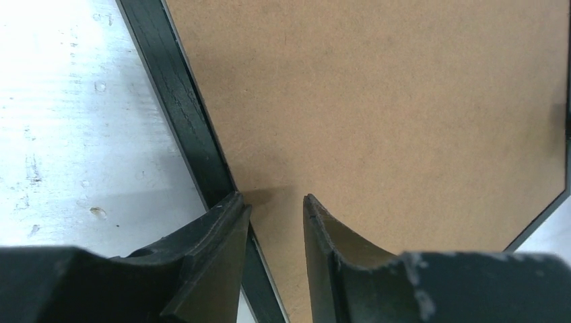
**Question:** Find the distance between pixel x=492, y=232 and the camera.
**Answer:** Roughly 12.1 in from the viewpoint.

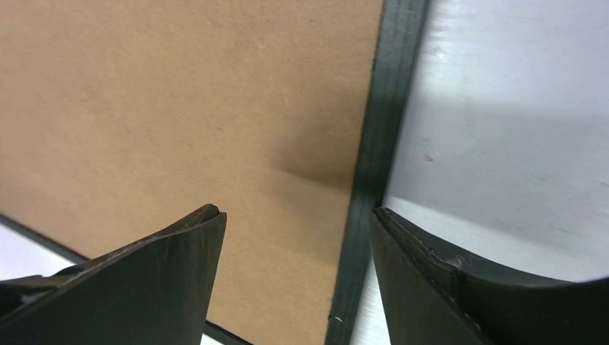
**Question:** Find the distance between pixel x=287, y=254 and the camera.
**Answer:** Roughly 7.7 in from the viewpoint.

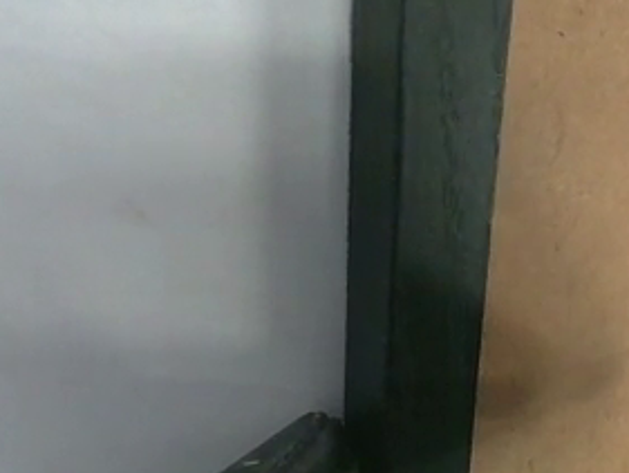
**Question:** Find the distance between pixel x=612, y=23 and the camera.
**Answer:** Roughly 5.3 in from the viewpoint.

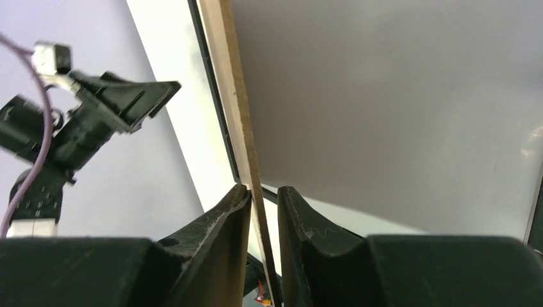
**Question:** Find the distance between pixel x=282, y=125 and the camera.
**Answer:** Roughly 14.6 in from the viewpoint.

